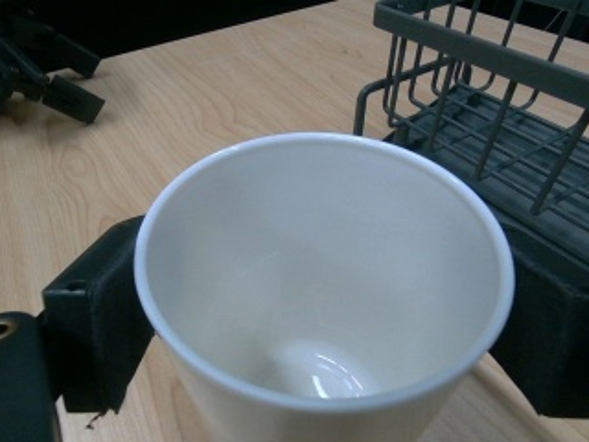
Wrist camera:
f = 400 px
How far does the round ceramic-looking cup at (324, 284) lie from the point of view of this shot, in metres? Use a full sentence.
Measured from the camera, the round ceramic-looking cup at (324, 284) is 0.134 m away.
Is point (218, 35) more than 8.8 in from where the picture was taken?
Yep.
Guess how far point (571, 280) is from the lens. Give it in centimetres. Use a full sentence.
Point (571, 280) is at a depth of 7.1 cm.
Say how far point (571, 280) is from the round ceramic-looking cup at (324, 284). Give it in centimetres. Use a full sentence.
In the real scene, point (571, 280) and the round ceramic-looking cup at (324, 284) are separated by 7.4 cm, point to point.
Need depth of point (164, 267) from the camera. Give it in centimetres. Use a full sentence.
The camera is separated from point (164, 267) by 8.2 cm.
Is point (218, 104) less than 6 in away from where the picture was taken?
Nope.
